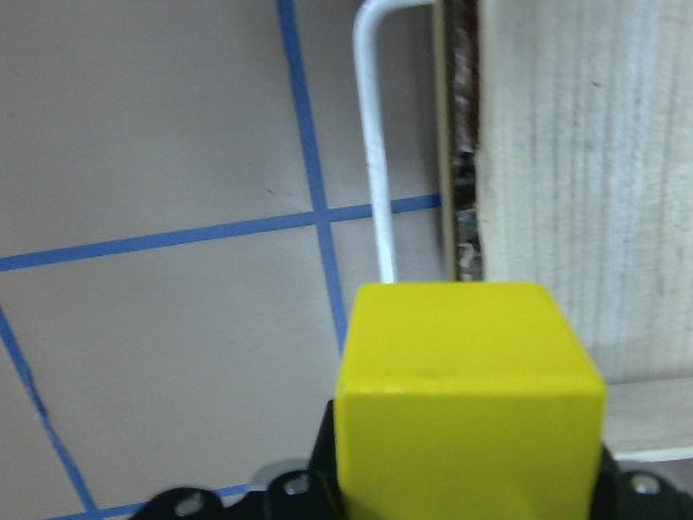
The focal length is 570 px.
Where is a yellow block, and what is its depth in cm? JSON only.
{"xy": [470, 396], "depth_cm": 10.6}
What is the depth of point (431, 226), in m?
0.402
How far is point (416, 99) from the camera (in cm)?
36.3
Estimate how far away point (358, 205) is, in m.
0.393
